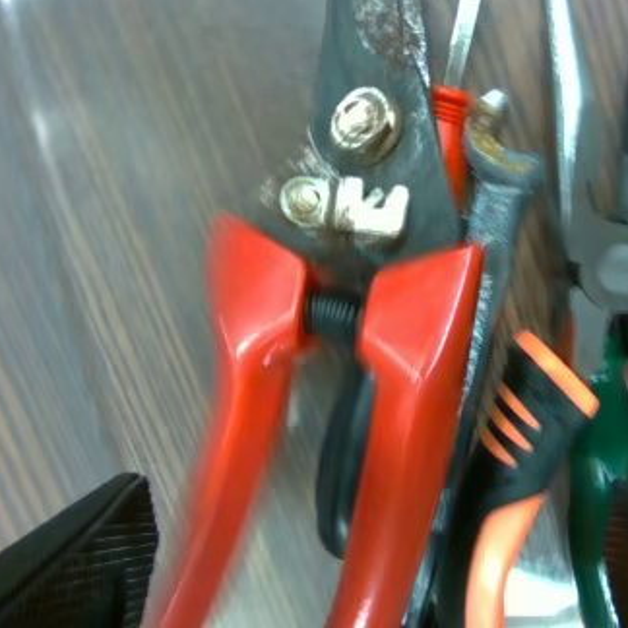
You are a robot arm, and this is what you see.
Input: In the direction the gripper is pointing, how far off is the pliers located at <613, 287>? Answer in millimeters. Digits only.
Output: 30
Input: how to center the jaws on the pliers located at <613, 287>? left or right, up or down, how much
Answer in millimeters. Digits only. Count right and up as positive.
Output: (+42, +23)
